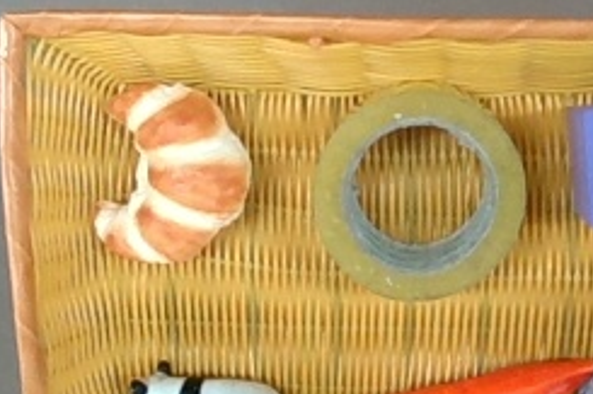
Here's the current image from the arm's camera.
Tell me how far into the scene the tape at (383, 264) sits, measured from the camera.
Depth: 49.4 centimetres.
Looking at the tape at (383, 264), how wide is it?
Best guess: 11.1 centimetres.
